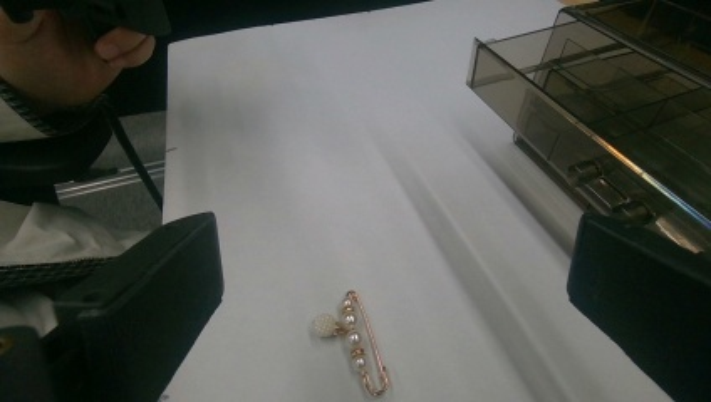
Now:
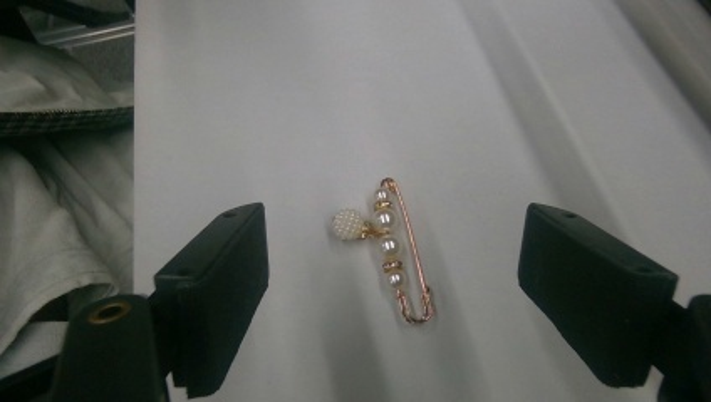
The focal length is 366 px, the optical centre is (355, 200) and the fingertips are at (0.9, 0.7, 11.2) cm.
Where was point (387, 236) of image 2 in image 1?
[352, 331]
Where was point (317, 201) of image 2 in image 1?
[300, 310]
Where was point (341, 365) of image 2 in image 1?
out of view
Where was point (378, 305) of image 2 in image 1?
[348, 384]
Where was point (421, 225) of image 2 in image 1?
[378, 323]
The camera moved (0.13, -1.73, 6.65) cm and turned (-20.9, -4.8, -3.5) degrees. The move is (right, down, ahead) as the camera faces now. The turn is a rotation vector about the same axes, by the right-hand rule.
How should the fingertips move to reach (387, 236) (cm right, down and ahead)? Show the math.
In image 1: (352, 331)
Lens distortion: small
Corrected for the turn = (352, 331) rotated by (20.9, 4.8, 3.5) degrees = (379, 193)
Parallax in y = 193 - 236 = -43 px
Pixels from centre = 193 - 200 = -7 px
Depth = (focal length * move down - pixels from centre * move ahead) / parallax = (366 * (-1.73) - (-7) * 6.65) / (-43) = (-633.18 - (-46.55)) / (-43) = -586.63 / (-43) = 13.6 cm
Right of the camera = (x - centre x) * depth / focal length = (387 - 355) * 13.6 / 366 = 1.2 cm
Down from the camera = (y - centre y) * depth / focal length = (236 - 200) * 13.6 / 366 = 1.3 cm
From the fingertips = (right, down, depth) - fingertips = (1.2, 1.3, 13.6) - (0.9, 0.7, 11.2) = (0.3, 0.6, 2.4) cm
If I closed now, would that point be between the fingertips? no
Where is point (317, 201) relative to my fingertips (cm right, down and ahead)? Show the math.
In image 1: (300, 310)
Lens distortion: small
Corrected for the turn = (300, 310) rotated by (20.9, 4.8, 3.5) degrees = (331, 171)
Parallax in y = 171 - 201 = -30 px
Pixels from centre = 171 - 200 = -29 px
Depth = (focal length * move down - pixels from centre * move ahead) / parallax = (366 * (-1.73) - (-29) * 6.65) / (-30) = (-633.18 - (-192.85)) / (-30) = -440.33 / (-30) = 14.7 cm
Right of the camera = (x - centre x) * depth / focal length = (317 - 355) * 14.7 / 366 = -1.5 cm
Down from the camera = (y - centre y) * depth / focal length = (201 - 200) * 14.7 / 366 = 0.0 cm
From the fingertips = (right, down, depth) - fingertips = (-1.5, 0.0, 14.7) - (0.9, 0.7, 11.2) = (-2.4, -0.7, 3.5) cm
If I closed now, would that point be between the fingertips? no
